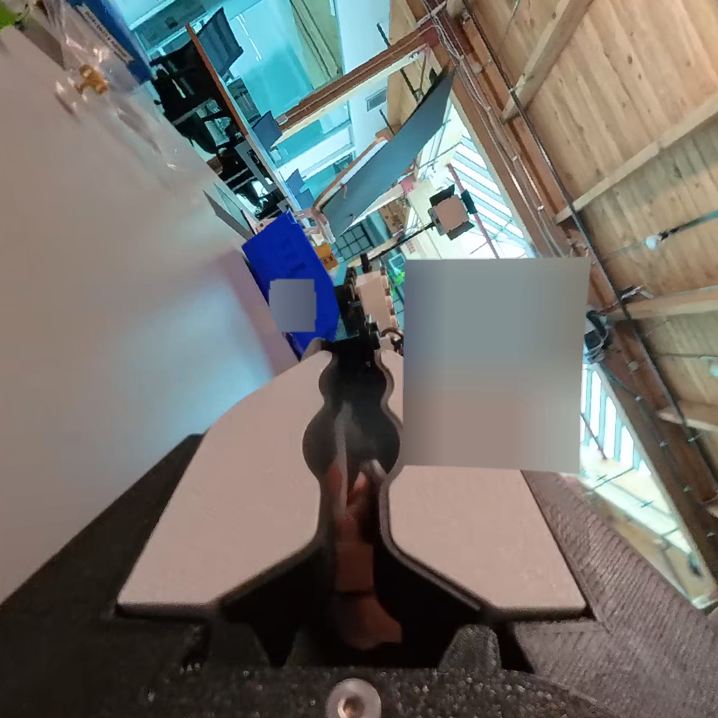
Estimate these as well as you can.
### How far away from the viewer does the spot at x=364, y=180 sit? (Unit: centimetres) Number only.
116.0

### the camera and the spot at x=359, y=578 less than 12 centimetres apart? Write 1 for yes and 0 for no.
0

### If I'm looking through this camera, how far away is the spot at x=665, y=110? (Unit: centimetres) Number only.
347.7

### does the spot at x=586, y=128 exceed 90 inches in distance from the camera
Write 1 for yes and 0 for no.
1

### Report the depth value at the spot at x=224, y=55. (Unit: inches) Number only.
138.5

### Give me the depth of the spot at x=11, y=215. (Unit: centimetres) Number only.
21.1

